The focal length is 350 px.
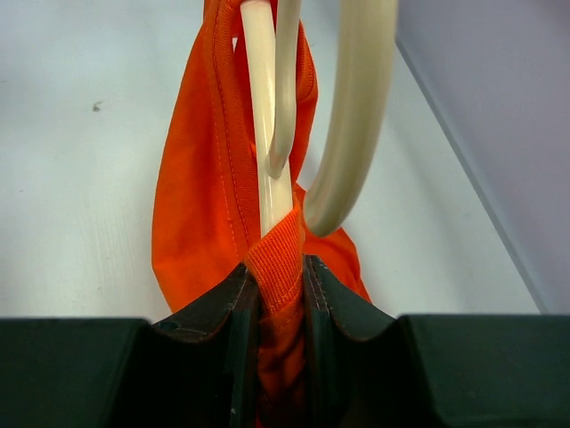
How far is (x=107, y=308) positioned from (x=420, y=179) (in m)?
0.49

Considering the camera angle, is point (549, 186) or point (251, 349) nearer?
point (251, 349)

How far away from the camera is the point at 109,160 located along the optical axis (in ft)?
1.49

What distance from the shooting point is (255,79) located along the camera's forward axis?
0.435 feet

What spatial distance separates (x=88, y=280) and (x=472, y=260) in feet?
1.76

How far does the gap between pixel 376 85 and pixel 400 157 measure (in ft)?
1.83

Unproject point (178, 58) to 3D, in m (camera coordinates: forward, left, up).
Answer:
(0.550, 0.163, 0.243)

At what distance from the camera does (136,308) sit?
1.297 ft

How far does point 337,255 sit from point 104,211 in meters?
0.30

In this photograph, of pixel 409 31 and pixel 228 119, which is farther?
pixel 409 31

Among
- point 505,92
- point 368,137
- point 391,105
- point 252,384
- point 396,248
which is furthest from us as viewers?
point 391,105

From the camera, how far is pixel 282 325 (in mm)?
105

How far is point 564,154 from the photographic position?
494 mm

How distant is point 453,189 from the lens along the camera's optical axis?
0.59m

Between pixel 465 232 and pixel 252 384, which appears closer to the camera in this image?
pixel 252 384

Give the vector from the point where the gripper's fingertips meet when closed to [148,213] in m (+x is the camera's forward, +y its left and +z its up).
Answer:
(0.293, 0.169, 0.020)

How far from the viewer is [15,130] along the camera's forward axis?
17.27 inches

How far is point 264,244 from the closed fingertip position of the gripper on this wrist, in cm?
4.0

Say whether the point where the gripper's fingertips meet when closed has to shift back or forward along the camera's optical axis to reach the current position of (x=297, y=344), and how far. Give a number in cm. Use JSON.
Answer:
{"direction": "back", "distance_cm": 4.5}

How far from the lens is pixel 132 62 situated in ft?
1.72

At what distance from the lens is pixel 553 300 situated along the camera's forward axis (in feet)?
1.79

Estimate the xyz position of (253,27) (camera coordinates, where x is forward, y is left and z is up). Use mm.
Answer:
(138, 11, 74)

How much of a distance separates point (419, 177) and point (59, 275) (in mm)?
529

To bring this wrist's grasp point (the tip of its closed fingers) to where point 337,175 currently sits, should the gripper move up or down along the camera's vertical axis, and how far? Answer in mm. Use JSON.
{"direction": "up", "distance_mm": 29}

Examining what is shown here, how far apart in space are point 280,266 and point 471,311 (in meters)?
0.50

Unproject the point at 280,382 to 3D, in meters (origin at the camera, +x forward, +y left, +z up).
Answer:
(0.101, 0.001, -0.049)

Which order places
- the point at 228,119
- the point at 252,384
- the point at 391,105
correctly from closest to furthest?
the point at 252,384 < the point at 228,119 < the point at 391,105
